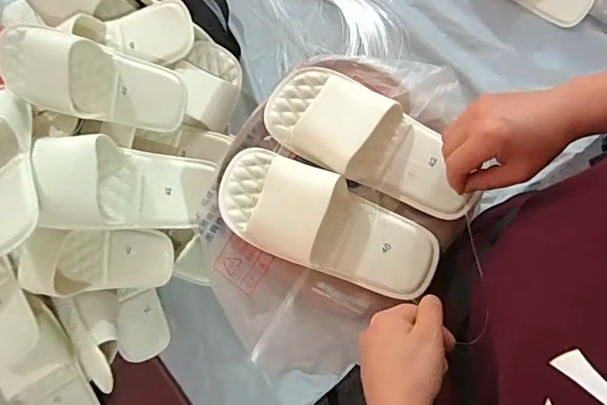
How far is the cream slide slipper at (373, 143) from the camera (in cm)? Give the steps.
Opposite edges: (273, 91), (480, 195)
Real size across the line of sight ≈ 23.8 cm
Size in the image = √((480 − 273)² + (195 − 91)²) = 232 px
Focal length ≈ 430 px
Distance from the camera = focal length × real size / size in the image = 430 × 23.8 / 232 = 44.1 cm
